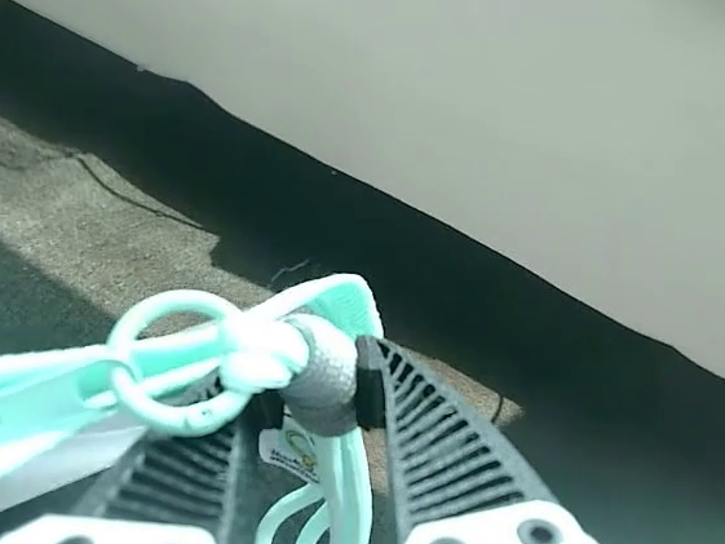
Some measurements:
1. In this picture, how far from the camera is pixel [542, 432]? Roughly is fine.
35cm
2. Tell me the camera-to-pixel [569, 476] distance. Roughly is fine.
34cm
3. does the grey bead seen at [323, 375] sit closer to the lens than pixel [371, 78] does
yes
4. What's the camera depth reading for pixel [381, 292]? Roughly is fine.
39cm
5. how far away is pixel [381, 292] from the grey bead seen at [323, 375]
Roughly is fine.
27cm
